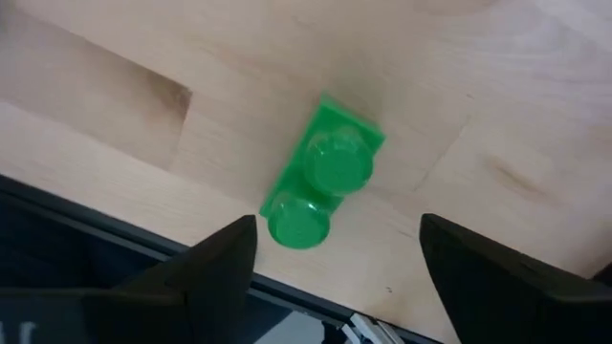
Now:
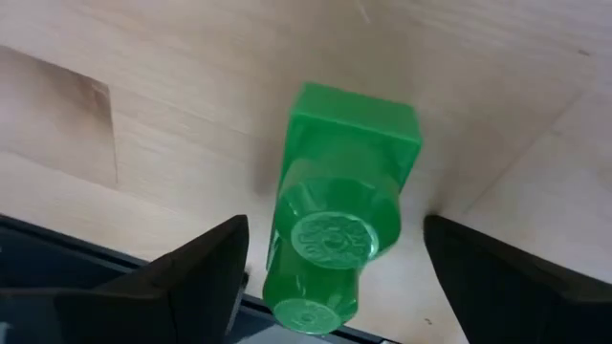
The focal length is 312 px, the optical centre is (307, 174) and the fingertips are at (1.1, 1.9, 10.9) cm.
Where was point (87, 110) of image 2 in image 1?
[170, 107]
